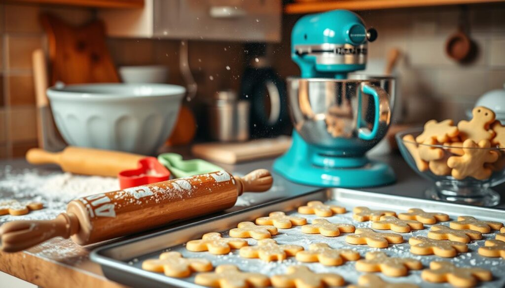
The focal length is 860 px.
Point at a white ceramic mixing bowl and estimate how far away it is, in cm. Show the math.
Pixel: (116, 114)
Endpoints: (53, 113), (176, 115)
Size in pixels = sqrt((176 - 53)**2 + (115 - 113)**2) = 123 px
Actual size ~ 26.0 cm
Depth = focal length * actual size / size in pixels = 860 * 26.0 / 123 = 181.8 cm
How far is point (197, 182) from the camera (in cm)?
141.0
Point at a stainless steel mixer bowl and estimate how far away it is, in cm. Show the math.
Pixel: (341, 111)
Endpoints: (290, 109), (391, 113)
Size in pixels = sqrt((391 - 290)**2 + (113 - 109)**2) = 101 px
Actual size ~ 19.4 cm
Depth = focal length * actual size / size in pixels = 860 * 19.4 / 101 = 165.2 cm
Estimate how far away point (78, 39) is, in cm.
208.3
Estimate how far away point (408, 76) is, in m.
2.33
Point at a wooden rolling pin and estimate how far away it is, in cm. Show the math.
Pixel: (86, 160)
Endpoints: (26, 156), (138, 163)
Size in pixels = sqrt((138 - 26)**2 + (163 - 156)**2) = 112 px
Actual size ~ 22.1 cm
Depth = focal length * actual size / size in pixels = 860 * 22.1 / 112 = 169.7 cm
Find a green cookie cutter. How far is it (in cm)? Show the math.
Pixel: (186, 165)
Endpoints: (158, 161), (224, 169)
Size in pixels = sqrt((224 - 158)**2 + (169 - 161)**2) = 66 px
Actual size ~ 13.0 cm
Depth = focal length * actual size / size in pixels = 860 * 13.0 / 66 = 169.4 cm
